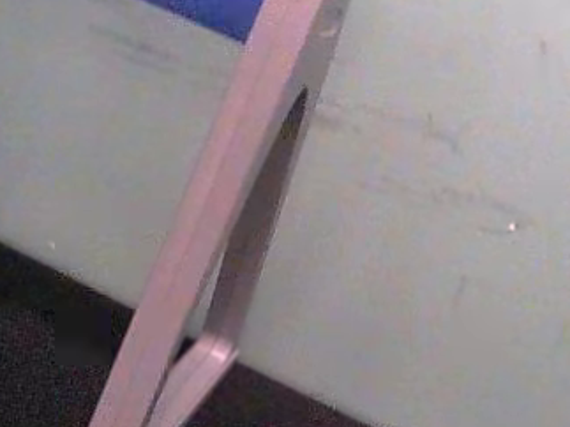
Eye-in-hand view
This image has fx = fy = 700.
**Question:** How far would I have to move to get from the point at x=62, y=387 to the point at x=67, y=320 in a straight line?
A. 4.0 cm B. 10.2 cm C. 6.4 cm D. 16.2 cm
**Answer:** C. 6.4 cm

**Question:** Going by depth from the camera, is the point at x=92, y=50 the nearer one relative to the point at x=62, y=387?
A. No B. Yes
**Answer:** A. No

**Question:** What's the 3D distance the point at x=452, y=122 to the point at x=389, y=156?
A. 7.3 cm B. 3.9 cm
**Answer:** B. 3.9 cm

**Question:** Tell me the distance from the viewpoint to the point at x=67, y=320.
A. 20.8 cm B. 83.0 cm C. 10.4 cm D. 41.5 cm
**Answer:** D. 41.5 cm

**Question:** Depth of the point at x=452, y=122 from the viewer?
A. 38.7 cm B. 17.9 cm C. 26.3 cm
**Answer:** A. 38.7 cm

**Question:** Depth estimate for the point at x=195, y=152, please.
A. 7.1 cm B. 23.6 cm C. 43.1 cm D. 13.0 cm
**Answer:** C. 43.1 cm

